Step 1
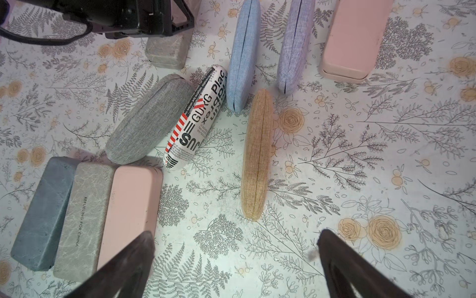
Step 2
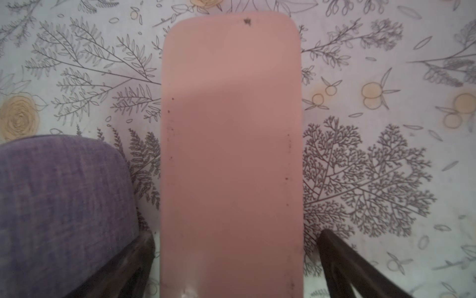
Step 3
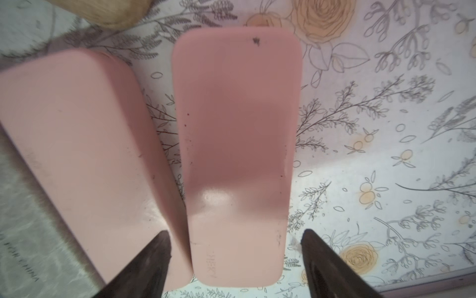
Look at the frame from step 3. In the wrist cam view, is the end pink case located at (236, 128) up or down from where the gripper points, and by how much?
You need 5.6 cm up.
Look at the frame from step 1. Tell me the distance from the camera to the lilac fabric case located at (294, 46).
Looks like 22.3 cm.
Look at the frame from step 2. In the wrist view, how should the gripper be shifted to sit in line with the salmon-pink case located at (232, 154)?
That's 0.2 cm to the left and 4.9 cm up.
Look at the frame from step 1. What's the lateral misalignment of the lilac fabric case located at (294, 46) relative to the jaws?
7.7 cm to the right, more or less.
